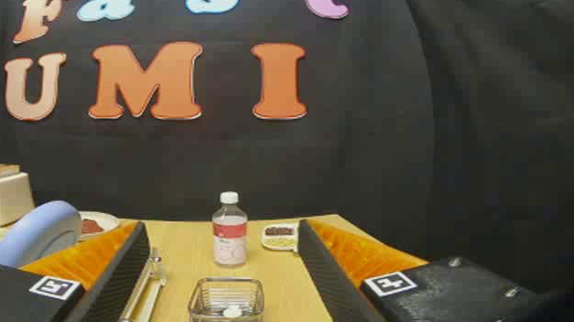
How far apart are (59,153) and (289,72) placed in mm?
731

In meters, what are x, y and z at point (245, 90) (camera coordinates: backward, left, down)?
(-0.786, 0.108, -0.220)

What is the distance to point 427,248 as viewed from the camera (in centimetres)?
90.3

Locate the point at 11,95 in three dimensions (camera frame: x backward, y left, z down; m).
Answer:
(-0.631, 0.863, -0.213)

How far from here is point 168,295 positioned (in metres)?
0.407

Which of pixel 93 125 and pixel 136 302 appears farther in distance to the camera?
pixel 93 125

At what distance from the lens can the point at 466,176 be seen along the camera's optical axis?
2.610 feet

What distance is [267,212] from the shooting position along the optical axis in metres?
0.828

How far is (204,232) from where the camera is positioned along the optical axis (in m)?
0.692

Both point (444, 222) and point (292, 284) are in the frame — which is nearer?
point (292, 284)

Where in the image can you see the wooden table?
(179, 243)

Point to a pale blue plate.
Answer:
(37,234)

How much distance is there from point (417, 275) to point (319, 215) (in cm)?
79.4

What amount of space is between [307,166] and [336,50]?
1.324 ft

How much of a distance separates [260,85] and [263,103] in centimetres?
5.9

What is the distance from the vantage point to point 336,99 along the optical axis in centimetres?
85.0

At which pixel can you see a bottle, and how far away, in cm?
[229, 230], 48.8 cm

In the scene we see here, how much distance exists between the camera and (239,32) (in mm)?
772

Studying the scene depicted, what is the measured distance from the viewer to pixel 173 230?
0.687m

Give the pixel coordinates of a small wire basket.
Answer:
[225, 310]

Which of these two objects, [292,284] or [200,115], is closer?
[292,284]
